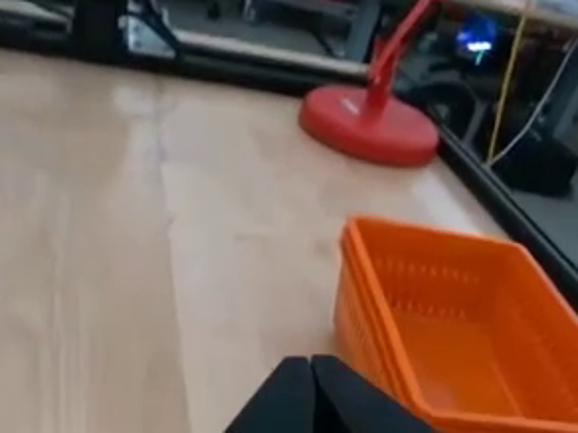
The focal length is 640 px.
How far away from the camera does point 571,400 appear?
307 millimetres

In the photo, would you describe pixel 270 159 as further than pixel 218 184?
Yes

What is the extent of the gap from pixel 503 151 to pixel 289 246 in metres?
2.764

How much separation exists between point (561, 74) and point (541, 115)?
0.673ft

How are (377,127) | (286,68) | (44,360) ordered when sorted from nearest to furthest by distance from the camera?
1. (44,360)
2. (377,127)
3. (286,68)

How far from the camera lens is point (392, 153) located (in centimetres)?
62.8

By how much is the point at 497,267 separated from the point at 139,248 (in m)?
0.218

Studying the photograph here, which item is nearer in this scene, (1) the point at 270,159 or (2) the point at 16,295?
(2) the point at 16,295

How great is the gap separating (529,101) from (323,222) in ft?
10.920

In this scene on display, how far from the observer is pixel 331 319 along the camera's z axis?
0.394 m

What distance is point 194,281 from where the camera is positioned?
0.390 metres

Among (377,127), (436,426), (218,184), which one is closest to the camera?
(436,426)

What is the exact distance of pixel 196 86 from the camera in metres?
0.692

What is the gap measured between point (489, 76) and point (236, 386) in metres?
3.997

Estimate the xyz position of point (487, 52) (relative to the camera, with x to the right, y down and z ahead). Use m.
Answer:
(1.178, -0.972, 4.023)

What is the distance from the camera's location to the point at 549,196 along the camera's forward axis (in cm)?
307.4

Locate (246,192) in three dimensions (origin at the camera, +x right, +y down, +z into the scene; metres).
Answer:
(-0.035, -0.018, 0.510)

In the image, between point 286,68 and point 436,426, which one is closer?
point 436,426

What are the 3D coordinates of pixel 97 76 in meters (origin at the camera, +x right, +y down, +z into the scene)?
(-0.192, -0.139, 0.643)

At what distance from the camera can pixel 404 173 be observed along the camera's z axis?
63.2 cm

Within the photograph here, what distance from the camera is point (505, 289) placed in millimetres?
379

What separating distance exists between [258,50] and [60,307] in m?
0.520

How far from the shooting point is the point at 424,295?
38.0 centimetres
